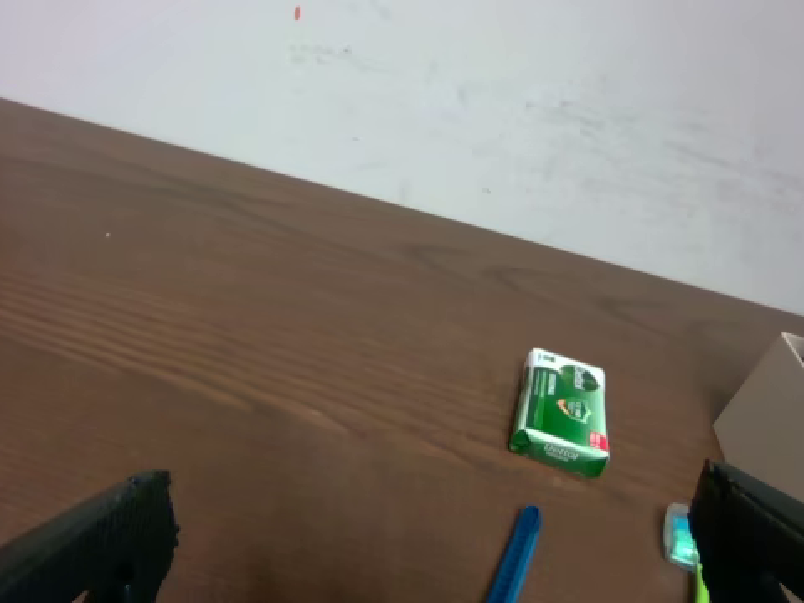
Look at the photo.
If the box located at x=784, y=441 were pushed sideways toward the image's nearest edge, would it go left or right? right
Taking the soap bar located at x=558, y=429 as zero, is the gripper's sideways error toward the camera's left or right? left
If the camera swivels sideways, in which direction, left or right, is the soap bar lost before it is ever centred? left
